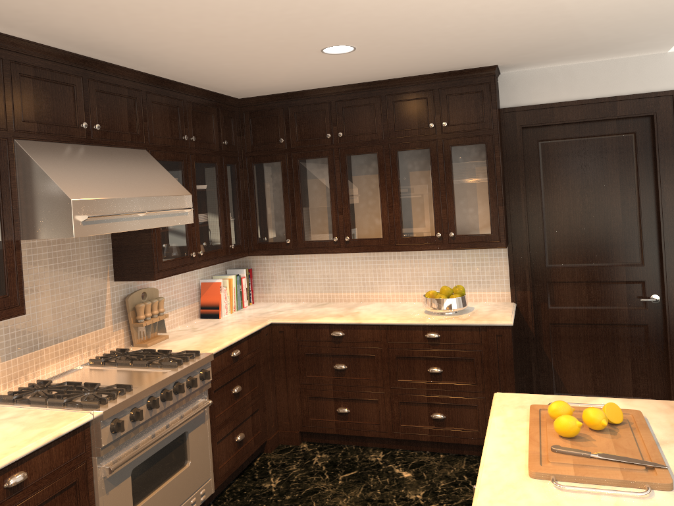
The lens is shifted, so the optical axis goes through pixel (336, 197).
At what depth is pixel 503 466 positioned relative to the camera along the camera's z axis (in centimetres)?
181

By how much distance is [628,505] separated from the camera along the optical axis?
5.07ft

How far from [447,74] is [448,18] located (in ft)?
4.29

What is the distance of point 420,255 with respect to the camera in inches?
177

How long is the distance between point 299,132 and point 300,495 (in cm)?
249

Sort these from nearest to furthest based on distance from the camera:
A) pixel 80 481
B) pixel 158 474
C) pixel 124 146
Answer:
pixel 80 481 < pixel 158 474 < pixel 124 146

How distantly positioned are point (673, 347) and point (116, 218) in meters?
3.65

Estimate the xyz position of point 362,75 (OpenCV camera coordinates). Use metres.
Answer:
(0.18, -0.85, 4.01)

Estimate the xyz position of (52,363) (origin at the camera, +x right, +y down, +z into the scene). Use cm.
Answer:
(-152, 88, 310)

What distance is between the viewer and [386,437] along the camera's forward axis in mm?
3986

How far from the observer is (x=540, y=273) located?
4.28m

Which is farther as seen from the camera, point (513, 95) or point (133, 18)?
point (513, 95)

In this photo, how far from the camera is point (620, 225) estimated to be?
4.11 m

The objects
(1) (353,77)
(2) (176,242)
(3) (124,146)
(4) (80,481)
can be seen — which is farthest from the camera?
(1) (353,77)

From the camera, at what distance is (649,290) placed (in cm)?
405

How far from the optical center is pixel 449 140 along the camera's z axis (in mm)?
4092

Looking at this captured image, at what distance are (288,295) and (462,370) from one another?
164 cm

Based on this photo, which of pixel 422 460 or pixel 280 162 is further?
pixel 280 162

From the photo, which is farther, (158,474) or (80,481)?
(158,474)

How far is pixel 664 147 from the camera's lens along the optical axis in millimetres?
3923

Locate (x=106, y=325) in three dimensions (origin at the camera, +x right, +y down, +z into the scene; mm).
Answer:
(-1389, 767, 3510)

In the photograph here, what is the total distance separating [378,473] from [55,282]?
2272 millimetres

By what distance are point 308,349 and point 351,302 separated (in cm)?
65
